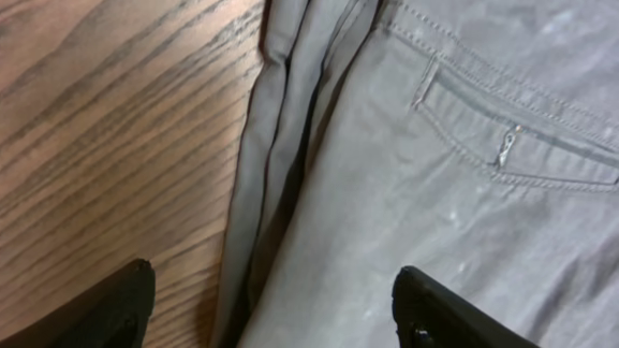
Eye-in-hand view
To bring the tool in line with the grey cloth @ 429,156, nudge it right.
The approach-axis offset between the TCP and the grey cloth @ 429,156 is 9.1 centimetres.
